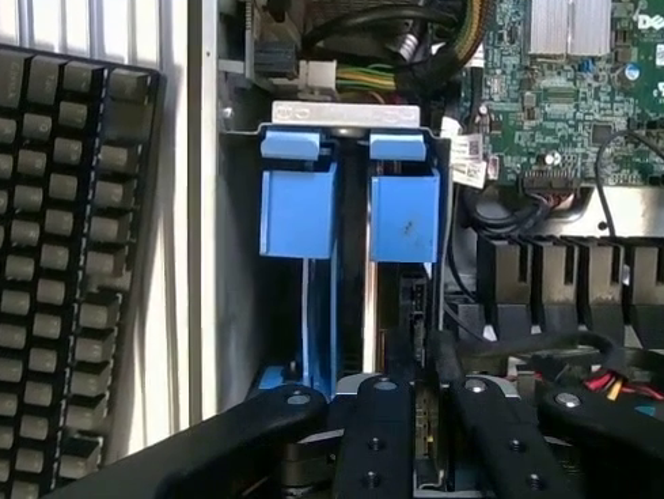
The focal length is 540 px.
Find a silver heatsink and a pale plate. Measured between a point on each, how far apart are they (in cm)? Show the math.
Silver heatsink: at (569, 12), depth: about 28.9 cm
Pale plate: at (346, 114), depth: about 16.2 cm
Offset across the image: about 13.4 cm
Depth offset = 28.9 - 16.2 = 12.7 cm
Distance = sqrt(offset across the image^2 + depth offset^2) = sqrt(13.4^2 + 12.7^2) = 18.5 cm
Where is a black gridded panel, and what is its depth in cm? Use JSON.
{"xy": [40, 284], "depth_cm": 28.6}
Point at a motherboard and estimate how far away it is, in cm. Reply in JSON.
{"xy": [651, 53], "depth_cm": 30.1}
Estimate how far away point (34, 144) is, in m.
0.29
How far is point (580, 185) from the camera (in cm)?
30.3
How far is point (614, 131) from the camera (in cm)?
30.4
